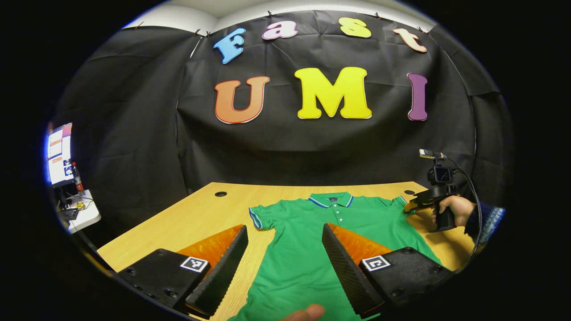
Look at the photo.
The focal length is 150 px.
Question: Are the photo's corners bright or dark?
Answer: Dark, outside the fisheye view

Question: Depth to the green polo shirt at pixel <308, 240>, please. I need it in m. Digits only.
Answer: 0.271

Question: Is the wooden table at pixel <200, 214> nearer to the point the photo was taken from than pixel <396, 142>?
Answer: yes

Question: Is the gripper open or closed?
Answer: The gripper is open.

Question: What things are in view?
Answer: Shirt, table, gripper jaws, colourful letters, black curtain, hand

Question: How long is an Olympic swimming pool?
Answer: 50 metres

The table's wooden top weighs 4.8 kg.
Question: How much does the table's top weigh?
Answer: 4.8 kg

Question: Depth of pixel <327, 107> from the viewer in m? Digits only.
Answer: 0.561

